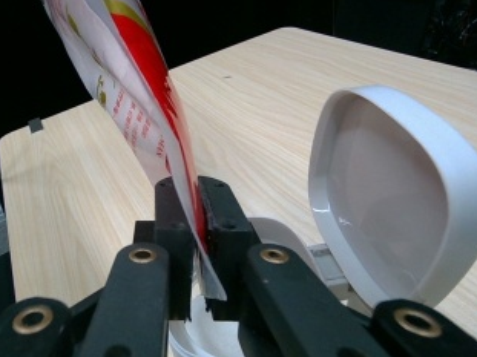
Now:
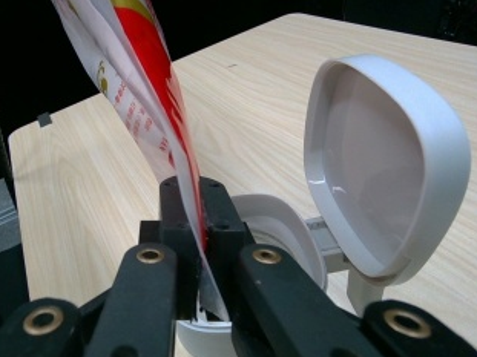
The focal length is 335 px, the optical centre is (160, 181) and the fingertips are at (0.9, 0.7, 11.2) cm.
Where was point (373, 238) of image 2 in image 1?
[380, 269]
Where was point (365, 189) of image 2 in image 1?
[372, 216]
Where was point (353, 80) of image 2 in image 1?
[363, 109]
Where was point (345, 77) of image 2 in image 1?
[355, 106]
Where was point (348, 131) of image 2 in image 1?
[356, 159]
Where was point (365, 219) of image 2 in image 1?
[372, 249]
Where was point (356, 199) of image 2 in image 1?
[362, 227]
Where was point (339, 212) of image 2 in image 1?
[344, 239]
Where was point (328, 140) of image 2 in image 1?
[334, 166]
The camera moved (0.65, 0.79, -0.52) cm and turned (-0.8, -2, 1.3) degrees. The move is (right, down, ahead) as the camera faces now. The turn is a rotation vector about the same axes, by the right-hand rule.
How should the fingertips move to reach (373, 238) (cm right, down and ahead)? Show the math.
Same point in image 1: (380, 269)
Lens distortion: small
With the camera's turn undone = (380, 269) rotated by (0.8, 2, -1.3) degrees = (398, 261)
Parallax in x = 398 - 373 = 25 px
Pixels from centre = 398 - 160 = 238 px
Depth = (focal length × move right - pixels from centre × move ahead) / parallax = (335 × 0.65 - 238 × (-0.52)) / 25 = (217.75 - (-123.76)) / 25 = 341.51 / 25 = 13.7 cm
Right of the camera = (x - centre x) × depth / focal length = (373 - 160) × 13.7 / 335 = 8.7 cm
Down from the camera = (y - centre y) × depth / focal length = (238 - 181) × 13.7 / 335 = 2.3 cm
Offset = (right, down, depth) - fingertips = (8.7, 2.3, 13.7) - (0.9, 0.7, 11.2) = (7.8, 1.6, 2.5) cm
Would the fingertips close on that exact spot? no
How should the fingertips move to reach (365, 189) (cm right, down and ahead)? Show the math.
Same point in image 1: (372, 216)
Lens distortion: small
With the camera's turn undone = (372, 216) rotated by (0.8, 2, -1.3) degrees = (389, 207)
Parallax in x = 389 - 365 = 24 px
Pixels from centre = 389 - 160 = 229 px
Depth = (focal length × move right - pixels from centre × move ahead) / parallax = (335 × 0.65 - 229 × (-0.52)) / 24 = (217.75 - (-119.08)) / 24 = 336.83 / 24 = 14.0 cm
Right of the camera = (x - centre x) × depth / focal length = (365 - 160) × 14.0 / 335 = 8.6 cm
Down from the camera = (y - centre y) × depth / focal length = (189 - 181) × 14.0 / 335 = 0.3 cm
Offset = (right, down, depth) - fingertips = (8.6, 0.3, 14.0) - (0.9, 0.7, 11.2) = (7.7, -0.4, 2.8) cm
Would the fingertips close on that exact spot? no
